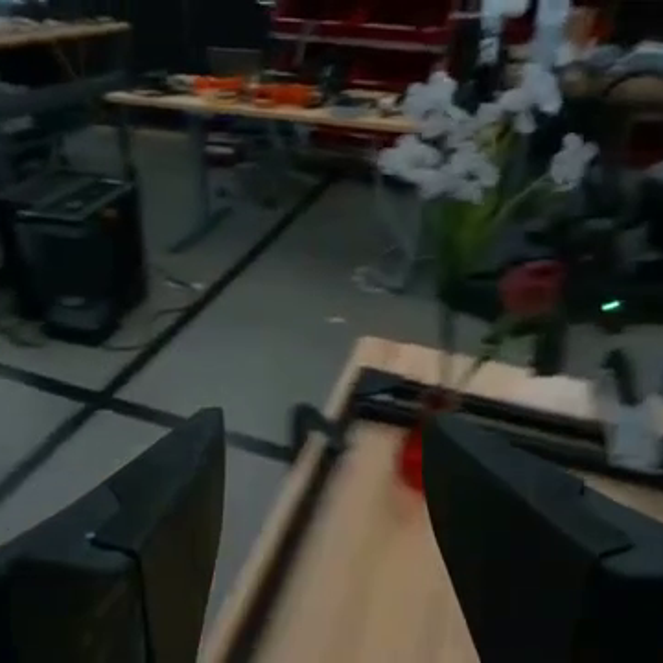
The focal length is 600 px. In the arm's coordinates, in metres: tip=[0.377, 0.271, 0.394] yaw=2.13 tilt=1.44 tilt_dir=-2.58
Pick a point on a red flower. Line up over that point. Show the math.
Red flower: pixel (535, 306)
Going straight down, the gripper lands: below the image
Gap right in the image ≈ 0.186 m
Gap up in the image ≈ 0.327 m
Image right, in the arm's axes = (cos(yaw), sin(yaw)) = (cos(2.13), sin(2.13)) = (-0.531, 0.848)
Image up, in the arm's axes = (-sin(yaw), cos(yaw)) = (-0.848, -0.531)
Move = gap right × image right + gap up × image up = 0.186 × (-0.531, 0.848) + 0.327 × (-0.848, -0.531) = (-0.376, -0.016) m
Goal = tip + move = (0.377, 0.271) + (-0.376, -0.016) = (0.001, 0.255) m
Distance to move = √((-0.376)² + (-0.016)²) = 0.376 m
Already lined up (within 0.02 m)? 0.376 ≥ 0.02, so no
